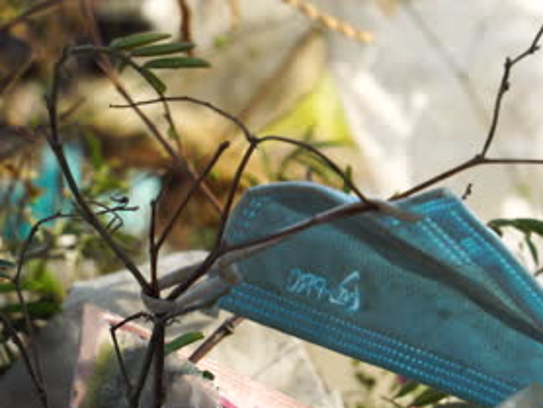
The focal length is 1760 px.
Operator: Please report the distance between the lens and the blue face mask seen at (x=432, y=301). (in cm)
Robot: The camera is 52.8 centimetres from the blue face mask seen at (x=432, y=301).
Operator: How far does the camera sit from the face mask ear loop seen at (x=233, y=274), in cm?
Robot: It's roughly 47.3 centimetres from the lens.
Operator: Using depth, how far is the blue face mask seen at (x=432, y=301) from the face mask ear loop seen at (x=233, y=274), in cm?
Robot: Straight line: 7.7 centimetres.
